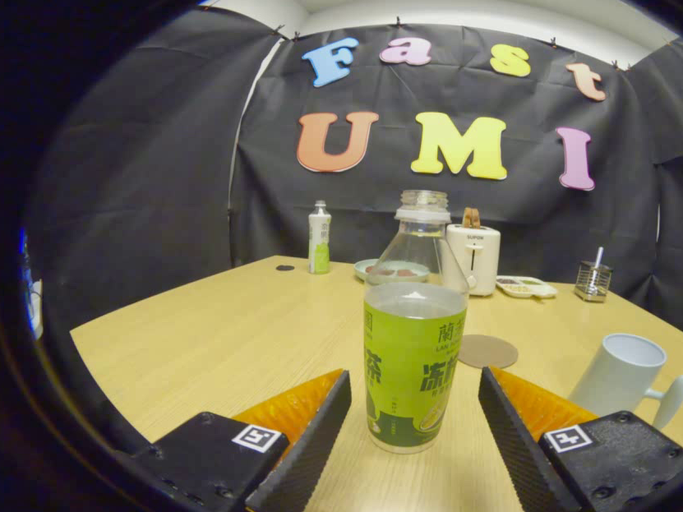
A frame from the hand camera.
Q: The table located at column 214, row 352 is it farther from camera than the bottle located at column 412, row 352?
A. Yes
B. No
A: A
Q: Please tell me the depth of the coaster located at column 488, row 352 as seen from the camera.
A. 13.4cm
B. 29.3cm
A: B
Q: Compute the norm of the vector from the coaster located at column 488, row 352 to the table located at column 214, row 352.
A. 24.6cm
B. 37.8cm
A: B
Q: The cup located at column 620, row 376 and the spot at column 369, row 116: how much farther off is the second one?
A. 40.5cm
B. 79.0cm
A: B
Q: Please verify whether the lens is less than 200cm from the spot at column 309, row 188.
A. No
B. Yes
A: B
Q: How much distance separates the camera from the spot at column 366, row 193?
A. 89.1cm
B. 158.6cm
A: A
